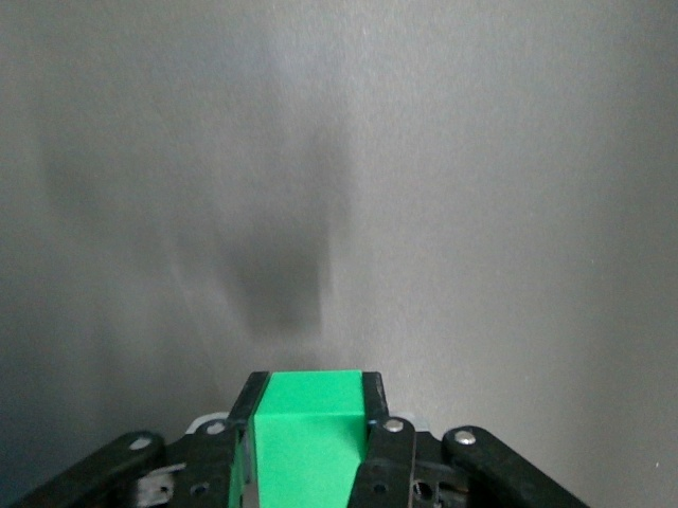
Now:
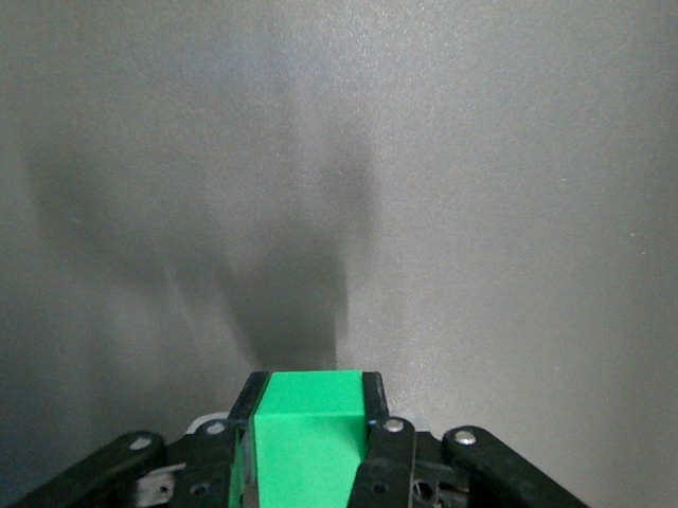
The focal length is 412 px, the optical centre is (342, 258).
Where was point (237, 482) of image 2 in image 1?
on the gripper
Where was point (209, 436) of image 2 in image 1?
on the gripper
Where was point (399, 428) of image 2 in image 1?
on the gripper
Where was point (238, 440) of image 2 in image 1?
on the gripper
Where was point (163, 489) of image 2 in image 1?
on the gripper
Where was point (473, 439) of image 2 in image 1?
on the gripper
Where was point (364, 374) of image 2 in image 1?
on the gripper
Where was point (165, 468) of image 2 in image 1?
on the gripper
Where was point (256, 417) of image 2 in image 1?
on the gripper
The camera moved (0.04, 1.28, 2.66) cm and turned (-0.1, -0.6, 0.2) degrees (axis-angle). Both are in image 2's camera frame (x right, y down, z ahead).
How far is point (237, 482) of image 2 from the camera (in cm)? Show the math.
In image 1: it moves with the camera, so can't triangulate
Depth ~ 10.6 cm
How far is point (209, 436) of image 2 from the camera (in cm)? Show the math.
In image 1: it moves with the camera, so can't triangulate
Depth ~ 11.4 cm
